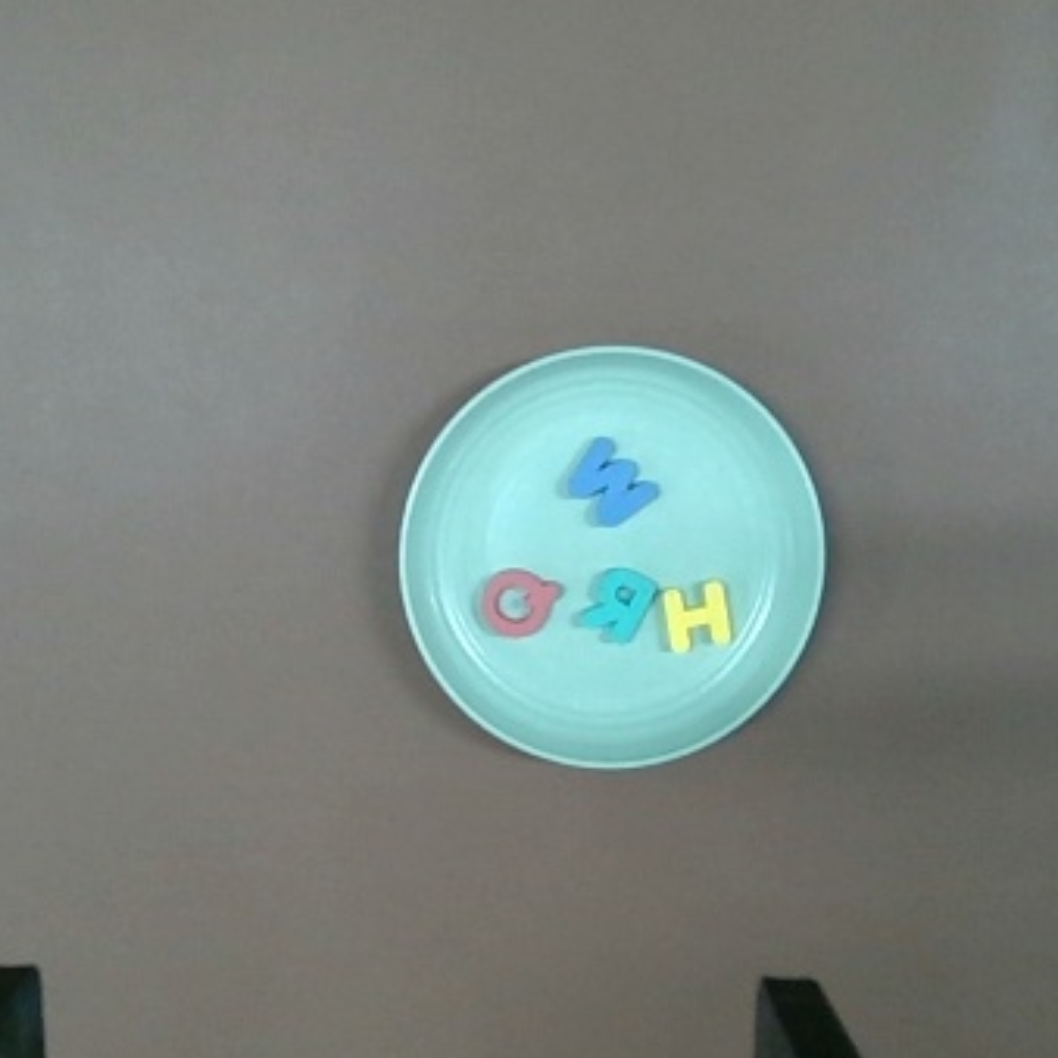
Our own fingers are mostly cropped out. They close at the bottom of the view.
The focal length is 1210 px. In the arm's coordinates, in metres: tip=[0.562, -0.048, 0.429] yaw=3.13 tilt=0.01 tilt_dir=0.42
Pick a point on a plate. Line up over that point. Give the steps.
Plate: at (610, 535)
Spot straight below the gripper: (469, 627)
Offset right in the image ≈ 0.069 m
Offset up in the image ≈ 0.043 m
Image right, in the arm's axes = (cos(yaw), sin(yaw)) = (cos(3.13), sin(3.13)) = (-1.000, 0.012)
Image up, in the arm's axes = (-sin(yaw), cos(yaw)) = (-0.012, -1.000)
Move = offset right * image right + offset up * image up = 0.069 * (-1.000, 0.012) + 0.043 * (-0.012, -1.000) = (-0.070, -0.042) m
Goal = tip + move = (0.562, -0.048) + (-0.070, -0.042) = (0.492, -0.090) m
Length of the move = sqrt((-0.070)^2 + (-0.042)^2) = 0.082 m
Lined up before the move (within 0.02 m)? 0.082 >= 0.02, so no
